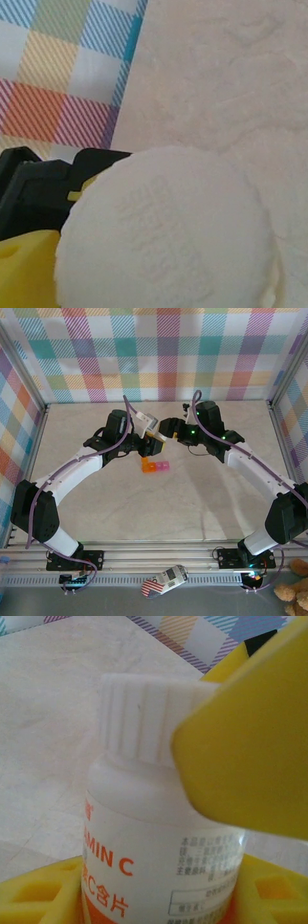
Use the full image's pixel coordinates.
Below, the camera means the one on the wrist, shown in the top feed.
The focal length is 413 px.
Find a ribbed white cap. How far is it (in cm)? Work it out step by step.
Pixel: (167, 245)
Edge pixels: (57, 245), (277, 245)
Size in the image = 277 - 57 = 220 px
Real size: about 4.0 cm
Depth = focal length * real size / size in the image = 413 * 4.0 / 220 = 7.5 cm
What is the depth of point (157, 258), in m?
0.072
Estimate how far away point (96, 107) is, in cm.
76.0
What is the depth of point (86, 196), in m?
0.081
